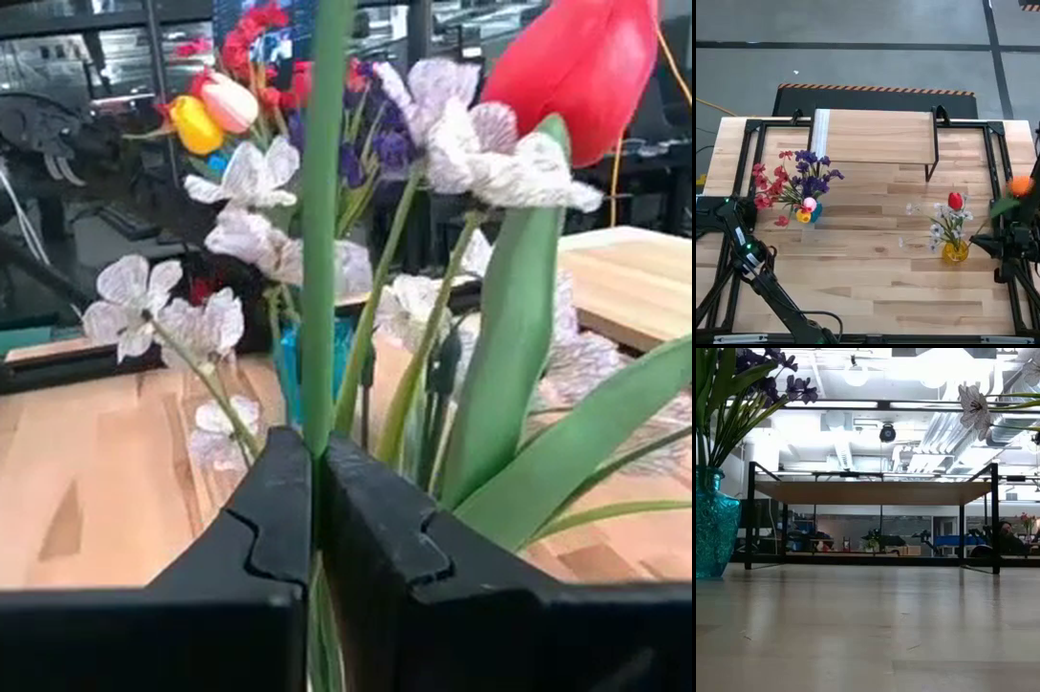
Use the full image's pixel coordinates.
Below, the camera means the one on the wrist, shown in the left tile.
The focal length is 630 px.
Query: What depth would a depth sensor at the camera report for the red tulip at (580, 70)?
A: 5.5 inches
B: 3.0 inches
C: 10.2 inches
D: 19.0 inches
Result: A
Query: how much farther is point (123, 565) compared to point (354, 598)
A: 6.5 inches
B: 13.8 inches
Result: B
Query: Compare point (50, 575) with point (626, 154): which one is closer to the camera?
A: point (50, 575)
B: point (626, 154)
Result: A
Query: Depth of point (676, 204) from the viewer?
A: 70.7 inches
B: 120.5 inches
Result: B
Query: please estimate depth for point (50, 481)
A: 21.3 inches
B: 34.0 inches
C: 54.5 inches
Result: A
Query: From where this photo was taken, how far away is point (652, 277)?
A: 19.8 inches
B: 28.8 inches
Result: A
Query: how far between point (123, 565) and the red tulip at (580, 70)
A: 8.7 inches
B: 16.5 inches
C: 31.1 inches
D: 4.6 inches
Result: B
